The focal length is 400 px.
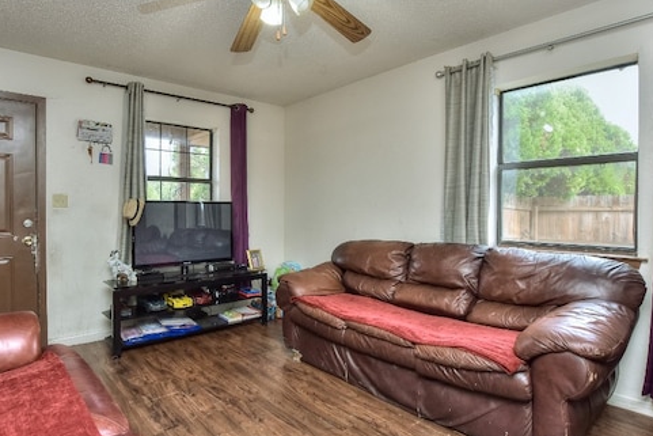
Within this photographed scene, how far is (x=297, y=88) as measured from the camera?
14.0 ft

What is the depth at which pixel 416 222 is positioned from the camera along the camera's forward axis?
3.56m

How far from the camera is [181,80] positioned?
3970 mm

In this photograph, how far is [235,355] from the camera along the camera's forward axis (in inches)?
126

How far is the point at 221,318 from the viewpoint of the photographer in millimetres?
3928

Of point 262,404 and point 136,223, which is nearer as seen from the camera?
point 262,404

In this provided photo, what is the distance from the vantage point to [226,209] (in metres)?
4.15

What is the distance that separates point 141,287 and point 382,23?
2.77 m

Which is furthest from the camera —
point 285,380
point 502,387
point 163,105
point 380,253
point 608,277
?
point 163,105

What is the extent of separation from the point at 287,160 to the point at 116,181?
199cm

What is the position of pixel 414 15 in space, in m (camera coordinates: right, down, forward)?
(0.59, -1.35, 2.72)

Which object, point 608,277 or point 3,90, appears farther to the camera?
point 3,90

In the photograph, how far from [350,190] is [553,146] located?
1.85 metres

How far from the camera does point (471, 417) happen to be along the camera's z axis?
2.08 meters

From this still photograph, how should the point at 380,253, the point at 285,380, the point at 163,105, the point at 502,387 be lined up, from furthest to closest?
the point at 163,105 > the point at 380,253 > the point at 285,380 > the point at 502,387

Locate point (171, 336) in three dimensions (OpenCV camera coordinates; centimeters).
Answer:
(-139, 106, 350)

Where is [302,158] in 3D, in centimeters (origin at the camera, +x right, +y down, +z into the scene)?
(-30, -70, 473)

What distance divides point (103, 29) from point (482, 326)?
129 inches

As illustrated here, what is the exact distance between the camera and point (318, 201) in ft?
14.8

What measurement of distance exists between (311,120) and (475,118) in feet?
6.73

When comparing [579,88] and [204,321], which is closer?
[579,88]

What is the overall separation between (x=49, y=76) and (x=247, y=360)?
9.57 ft

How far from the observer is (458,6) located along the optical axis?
2.62 metres
